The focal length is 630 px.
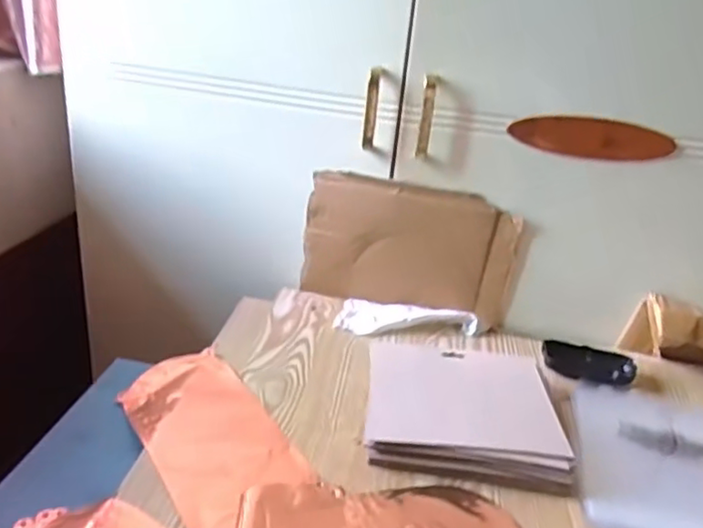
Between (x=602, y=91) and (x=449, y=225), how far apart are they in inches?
14.02

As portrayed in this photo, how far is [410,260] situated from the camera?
2.775ft

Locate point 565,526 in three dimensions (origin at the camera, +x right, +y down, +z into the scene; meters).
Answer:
(0.193, 0.237, 0.568)

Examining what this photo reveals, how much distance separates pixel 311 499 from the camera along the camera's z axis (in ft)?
1.807

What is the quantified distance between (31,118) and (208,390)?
63.3 cm

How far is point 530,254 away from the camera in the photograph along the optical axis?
849 millimetres

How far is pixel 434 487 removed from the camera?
0.596 metres

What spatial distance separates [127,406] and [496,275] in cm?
48.9

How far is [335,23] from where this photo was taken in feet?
2.737

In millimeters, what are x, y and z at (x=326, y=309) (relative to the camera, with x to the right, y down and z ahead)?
(-35, 64, 871)

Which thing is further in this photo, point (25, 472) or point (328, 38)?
point (328, 38)

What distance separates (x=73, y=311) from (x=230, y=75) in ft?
2.142

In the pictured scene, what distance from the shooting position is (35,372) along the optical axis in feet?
4.005

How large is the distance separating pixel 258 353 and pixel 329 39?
0.426 meters

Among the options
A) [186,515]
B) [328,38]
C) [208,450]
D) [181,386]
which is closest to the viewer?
[186,515]

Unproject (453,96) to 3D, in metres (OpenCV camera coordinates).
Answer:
(0.125, -0.204, 0.766)

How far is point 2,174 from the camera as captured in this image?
3.436ft

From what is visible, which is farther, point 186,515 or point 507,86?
point 507,86

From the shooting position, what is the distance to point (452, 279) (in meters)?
0.840

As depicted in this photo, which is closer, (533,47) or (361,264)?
(361,264)

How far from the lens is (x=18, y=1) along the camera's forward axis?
97.6cm

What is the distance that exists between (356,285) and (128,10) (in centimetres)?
48.4

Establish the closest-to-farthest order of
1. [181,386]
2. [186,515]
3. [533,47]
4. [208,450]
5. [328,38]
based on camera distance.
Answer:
[186,515] → [208,450] → [181,386] → [328,38] → [533,47]
